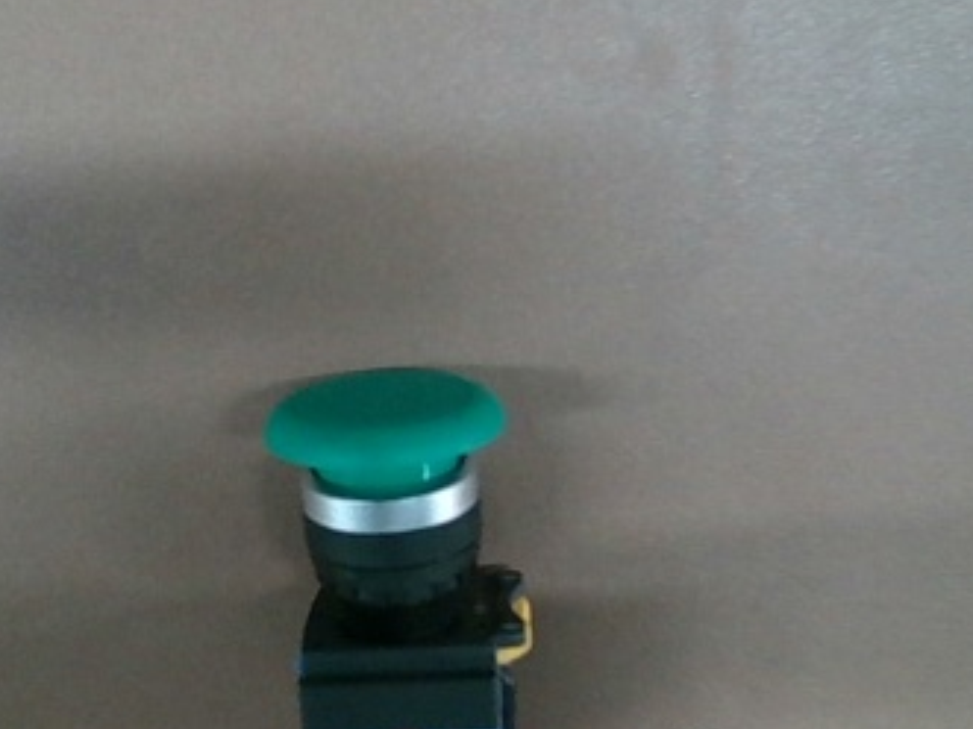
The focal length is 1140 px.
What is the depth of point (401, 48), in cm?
19.0
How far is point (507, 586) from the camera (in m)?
0.191
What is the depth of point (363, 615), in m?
0.175
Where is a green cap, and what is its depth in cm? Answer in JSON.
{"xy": [380, 430], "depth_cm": 17.1}
